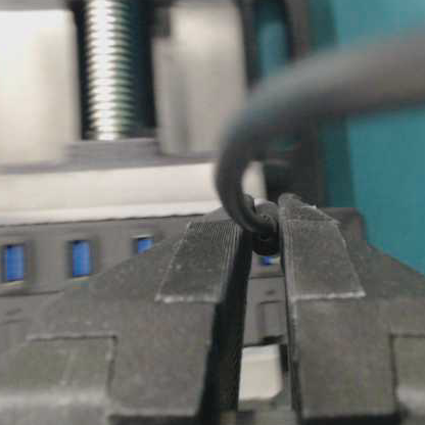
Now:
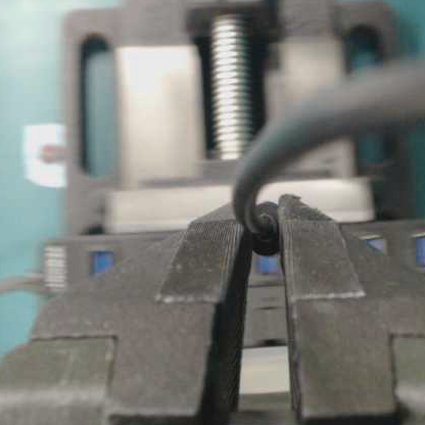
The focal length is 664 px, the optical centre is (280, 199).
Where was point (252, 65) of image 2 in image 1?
[134, 34]
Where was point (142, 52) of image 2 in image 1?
[7, 17]
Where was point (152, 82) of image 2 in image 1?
[19, 51]
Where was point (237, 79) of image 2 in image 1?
[115, 48]
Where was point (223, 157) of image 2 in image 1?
[100, 138]
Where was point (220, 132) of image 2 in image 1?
[95, 109]
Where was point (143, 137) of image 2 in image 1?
[7, 115]
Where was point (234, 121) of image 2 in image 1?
[112, 96]
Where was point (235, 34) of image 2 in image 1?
out of view
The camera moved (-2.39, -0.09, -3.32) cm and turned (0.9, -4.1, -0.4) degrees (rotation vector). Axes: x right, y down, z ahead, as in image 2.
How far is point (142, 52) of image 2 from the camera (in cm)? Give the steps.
Match in image 1: (7, 17)
Lens distortion: small
Corrected for the turn = (7, 17) rotated by (-0.9, 4.1, 0.4) degrees = (63, 31)
Parallax in x = 63 - 142 = -79 px
Pixels from centre = 63 - 280 = -217 px
Depth = (focal length · move right - pixels from centre · move ahead) / parallax = (664 · (-2.39) - (-217) · (-3.32)) / (-79) = (-1586.96 - 720.44) / (-79) = -2307.4 / (-79) = 29.2 cm
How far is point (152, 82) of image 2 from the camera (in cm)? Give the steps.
Match in image 1: (19, 51)
Lens distortion: small
Corrected for the turn = (19, 51) rotated by (-0.9, 4.1, 0.4) degrees = (74, 64)
Parallax in x = 74 - 152 = -78 px
Pixels from centre = 74 - 280 = -206 px
Depth = (focal length · move right - pixels from centre · move ahead) / parallax = (664 · (-2.39) - (-206) · (-3.32)) / (-78) = (-1586.96 - 683.92) / (-78) = -2270.88 / (-78) = 29.1 cm
